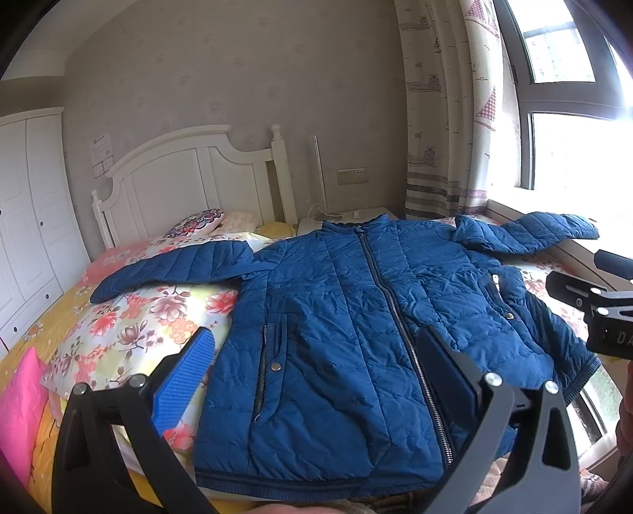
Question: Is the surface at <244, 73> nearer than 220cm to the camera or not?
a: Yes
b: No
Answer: a

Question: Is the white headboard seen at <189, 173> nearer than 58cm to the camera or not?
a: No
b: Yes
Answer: a

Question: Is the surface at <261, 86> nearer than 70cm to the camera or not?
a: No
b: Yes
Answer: a

